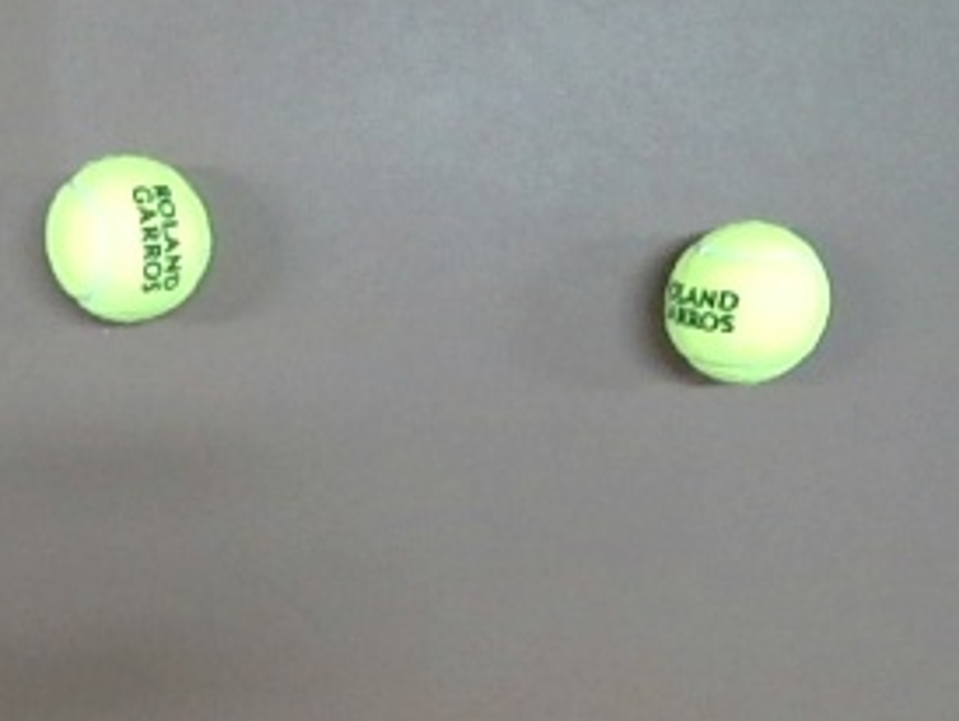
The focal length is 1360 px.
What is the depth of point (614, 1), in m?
0.580
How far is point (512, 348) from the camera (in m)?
0.616
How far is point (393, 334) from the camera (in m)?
0.615
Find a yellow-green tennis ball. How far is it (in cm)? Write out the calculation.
Pixel: (131, 229)
Edges: (70, 181), (187, 297)
Apparent span = √((187 - 70)² + (297 - 181)²) = 165 px
Actual span ≈ 6.7 cm
Depth = focal length · actual span / apparent span = 1360 · 6.7 / 165 = 55.2 cm
